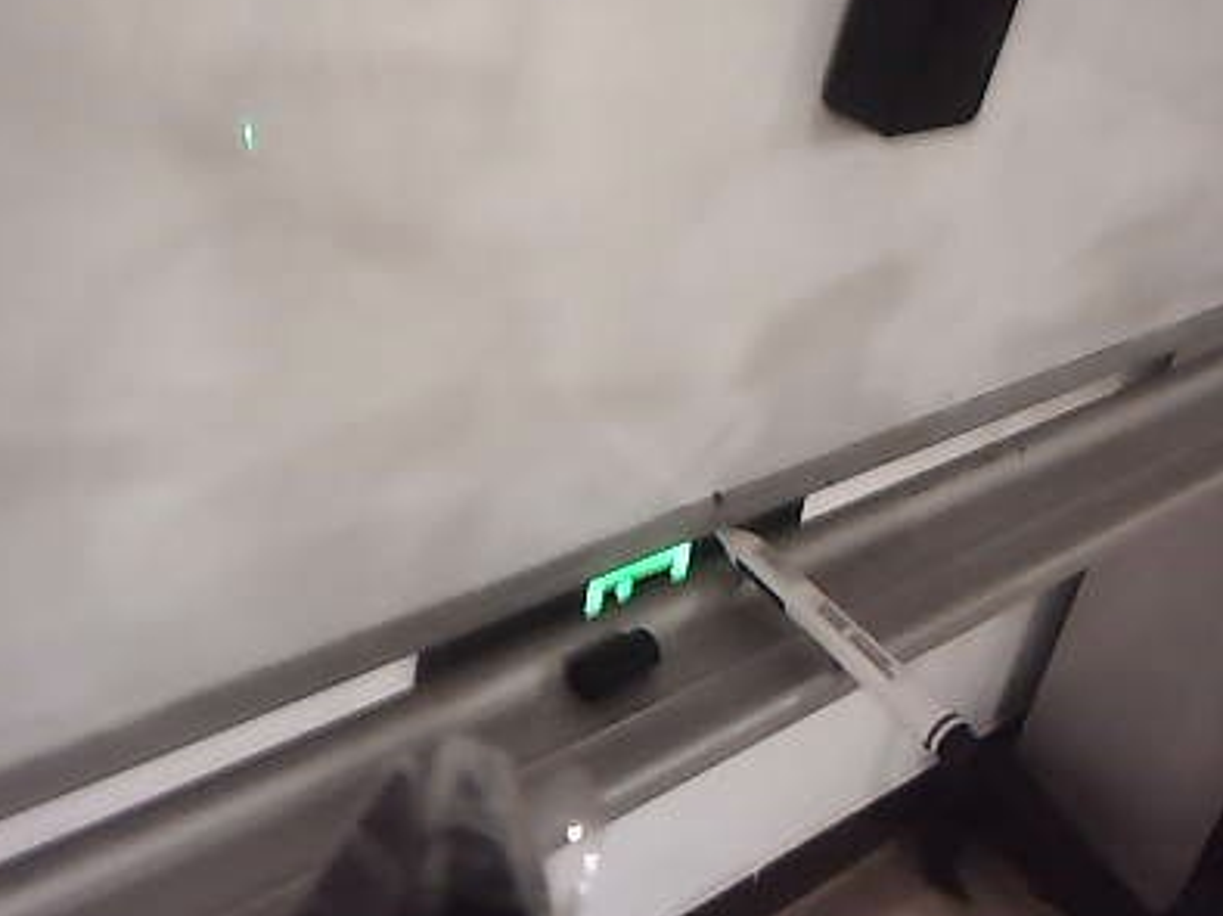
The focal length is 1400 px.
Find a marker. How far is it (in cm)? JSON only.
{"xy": [836, 634], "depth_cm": 49.9}
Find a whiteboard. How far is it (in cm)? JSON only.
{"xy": [197, 163], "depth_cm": 31.5}
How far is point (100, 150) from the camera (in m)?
0.299
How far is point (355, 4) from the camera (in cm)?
32.0
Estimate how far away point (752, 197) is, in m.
0.447
